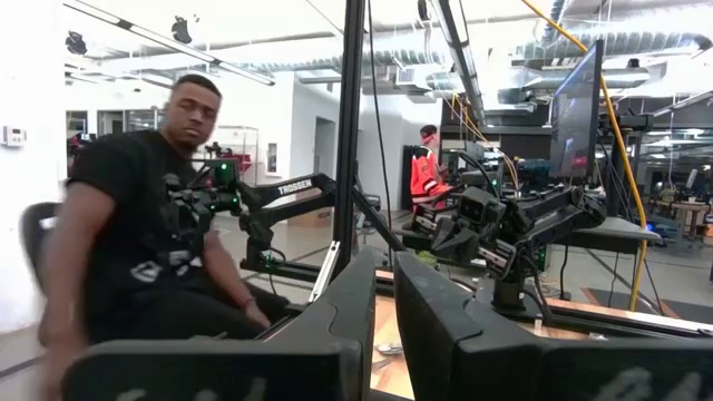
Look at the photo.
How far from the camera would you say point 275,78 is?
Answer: 470 cm.
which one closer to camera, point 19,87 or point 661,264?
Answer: Point 19,87.
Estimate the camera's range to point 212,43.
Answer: 438 cm.
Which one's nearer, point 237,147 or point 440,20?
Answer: Point 440,20.
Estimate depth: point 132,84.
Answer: 442 cm.
